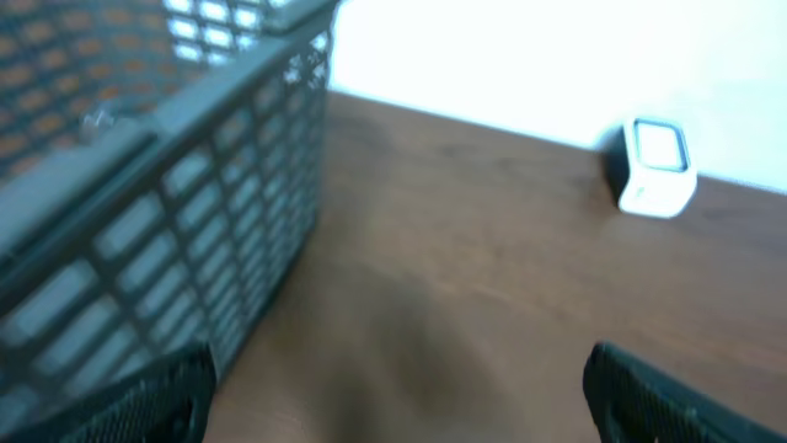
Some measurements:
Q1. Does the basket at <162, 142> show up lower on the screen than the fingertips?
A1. No.

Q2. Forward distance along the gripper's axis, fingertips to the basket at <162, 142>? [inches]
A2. About 2.3 inches.

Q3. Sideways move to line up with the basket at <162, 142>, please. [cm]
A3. 7.7 centimeters to the left.

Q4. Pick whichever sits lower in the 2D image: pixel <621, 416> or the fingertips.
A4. Pixel <621, 416>.

